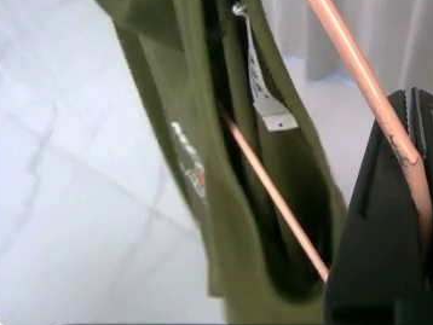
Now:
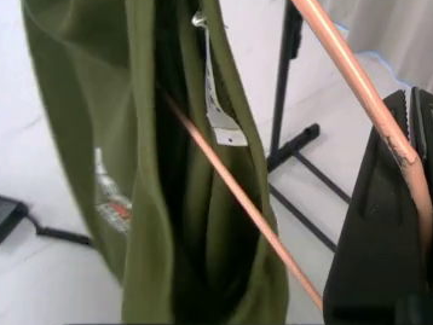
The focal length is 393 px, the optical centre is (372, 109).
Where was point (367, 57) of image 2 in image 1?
[331, 80]
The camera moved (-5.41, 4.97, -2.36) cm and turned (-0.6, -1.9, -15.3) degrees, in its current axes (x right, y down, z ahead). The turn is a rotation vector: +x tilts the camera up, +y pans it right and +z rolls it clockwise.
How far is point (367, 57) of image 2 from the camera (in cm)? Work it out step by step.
Same point in image 1: (331, 80)
Lens distortion: small
Without the rotation = (331, 80) rotated by (0.6, 1.9, 15.3) degrees = (354, 68)
Parallax in x = 354 - 367 = -13 px
Pixels from centre = 354 - 372 = -18 px
Depth = (focal length × move right - pixels from centre × move ahead) / parallax = (393 × (-5.41) - (-18) × (-2.36)) / (-13) = (-2126.13 - 42.48) / (-13) = -2168.61 / (-13) = 166.8 cm
